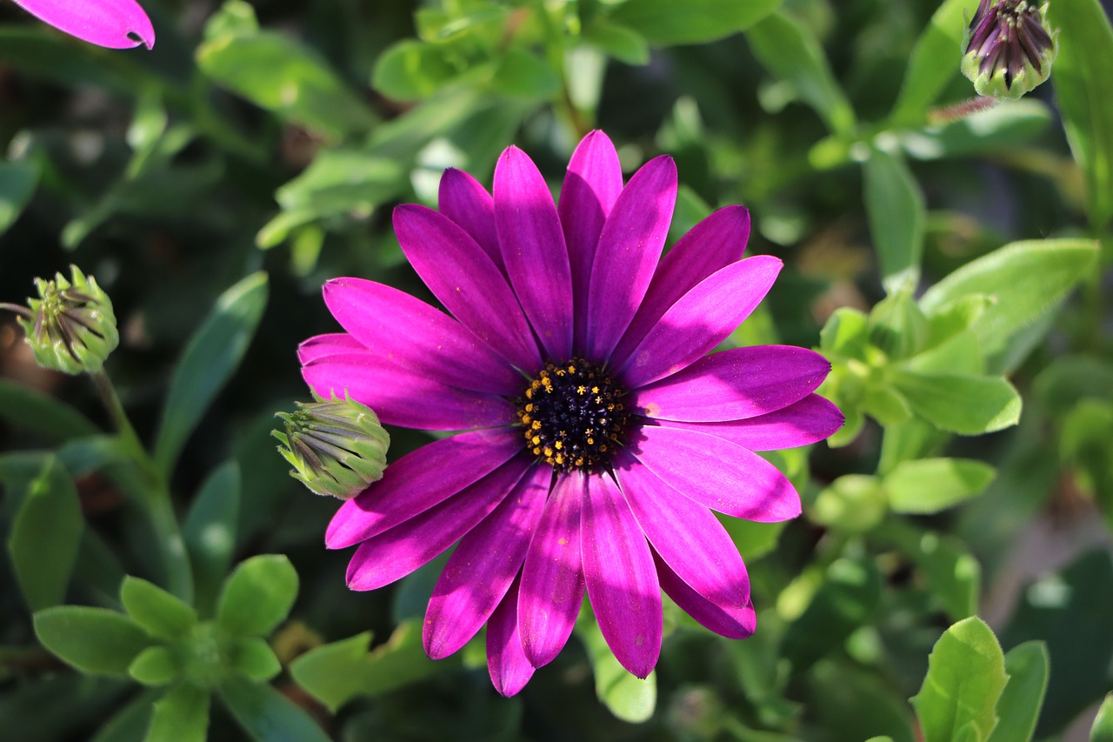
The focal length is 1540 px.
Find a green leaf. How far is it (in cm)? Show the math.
Location: (209, 364)
Edges: (157, 461), (259, 272)
Size in pixels = sqrt((259 - 157)^2 + (461 - 272)^2) = 215 px
True size ≈ 2.9 cm
Depth = focal length * true size / size in pixels = 1540 * 2.9 / 215 = 20.8 cm
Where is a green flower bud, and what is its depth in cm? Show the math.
Location: (334, 445)
Edges: (276, 416), (385, 464)
Size in pixels = sqrt((385 - 276)^2 + (464 - 416)^2) = 119 px
True size ≈ 1.3 cm
Depth = focal length * true size / size in pixels = 1540 * 1.3 / 119 = 16.8 cm
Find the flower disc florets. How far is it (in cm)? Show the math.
Location: (572, 416)
Edges: (552, 364), (595, 471)
Size in pixels = sqrt((595 - 552)^2 + (471 - 364)^2) = 115 px
True size ≈ 1.4 cm
Depth = focal length * true size / size in pixels = 1540 * 1.4 / 115 = 18.7 cm
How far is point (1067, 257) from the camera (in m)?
0.190
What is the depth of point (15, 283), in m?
0.250
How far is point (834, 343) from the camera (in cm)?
18.6
